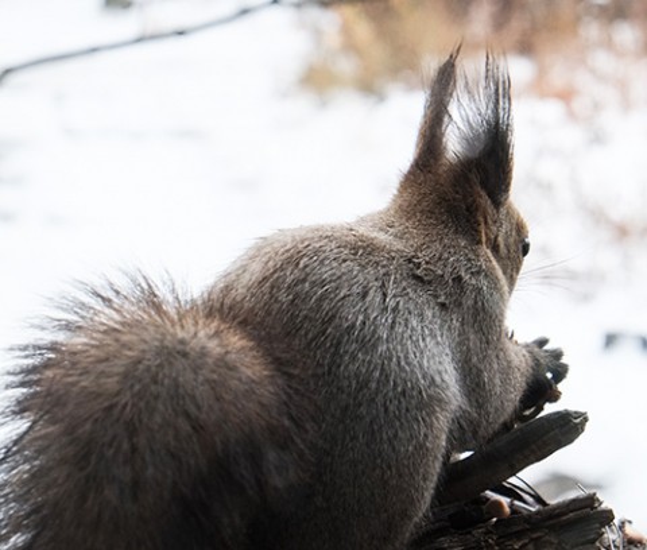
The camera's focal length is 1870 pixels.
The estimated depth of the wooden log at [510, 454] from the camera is 27.4 in.
